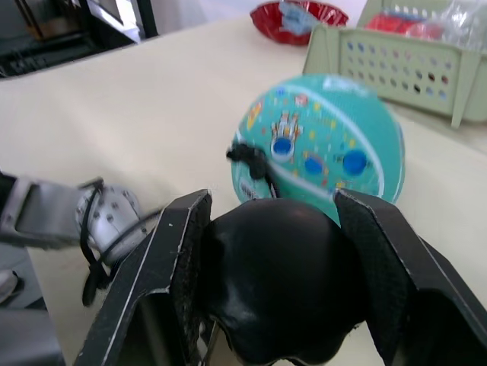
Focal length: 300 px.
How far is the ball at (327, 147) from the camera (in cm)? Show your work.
Physical size ≈ 12.3 cm
Endpoints: (279, 192), (380, 100)
Size in the image = √((380 − 279)² + (192 − 100)²) = 137 px
Distance from the camera = focal length × physical size ÷ size in the image = 300 × 12.3 ÷ 137 = 26.9 cm
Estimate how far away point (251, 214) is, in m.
0.084
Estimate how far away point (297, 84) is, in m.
0.284
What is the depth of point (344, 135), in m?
0.249
